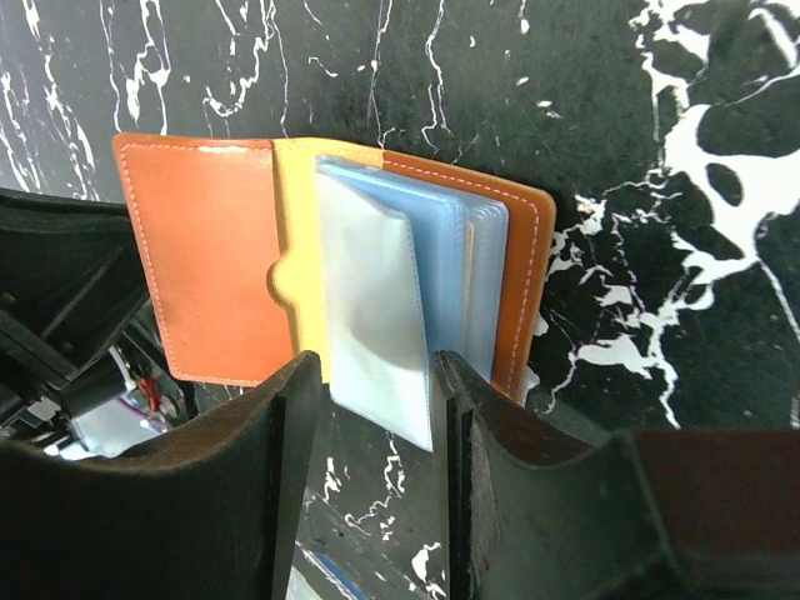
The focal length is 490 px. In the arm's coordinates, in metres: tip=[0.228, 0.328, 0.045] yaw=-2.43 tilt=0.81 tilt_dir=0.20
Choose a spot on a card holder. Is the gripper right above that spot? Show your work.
Card holder: at (373, 303)
Going straight down, the gripper lands at: (395, 346)
Error right in the image ≈ -0.009 m
Error up in the image ≈ 0.012 m
Image right, in the arm's axes = (cos(yaw), sin(yaw)) = (cos(-2.43), sin(-2.43)) = (-0.757, -0.653)
Image up, in the arm's axes = (-sin(yaw), cos(yaw)) = (0.653, -0.757)
Move = error right * image right + error up * image up = -0.009 * (-0.757, -0.653) + 0.012 * (0.653, -0.757) = (0.015, -0.003) m
Target = tip + move = (0.228, 0.328) + (0.015, -0.003) = (0.243, 0.325) m
Length of the move = sqrt(0.015^2 + (-0.003)^2) = 0.015 m
Lined up (within 0.02 m)? 0.015 < 0.02, so yes
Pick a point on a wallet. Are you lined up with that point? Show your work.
Wallet: at (223, 209)
Going straight down, the gripper lands at: (395, 346)
Error right in the image ≈ -0.069 m
Error up in the image ≈ 0.032 m
Image right, in the arm's axes = (cos(yaw), sin(yaw)) = (cos(-2.43), sin(-2.43)) = (-0.757, -0.653)
Image up, in the arm's axes = (-sin(yaw), cos(yaw)) = (0.653, -0.757)
Move = error right * image right + error up * image up = -0.069 * (-0.757, -0.653) + 0.032 * (0.653, -0.757) = (0.073, 0.021) m
Target = tip + move = (0.228, 0.328) + (0.073, 0.021) = (0.301, 0.349) m
Length of the move = sqrt(0.073^2 + 0.021^2) = 0.076 m
Lined up (within 0.02 m)? 0.076 >= 0.02, so no
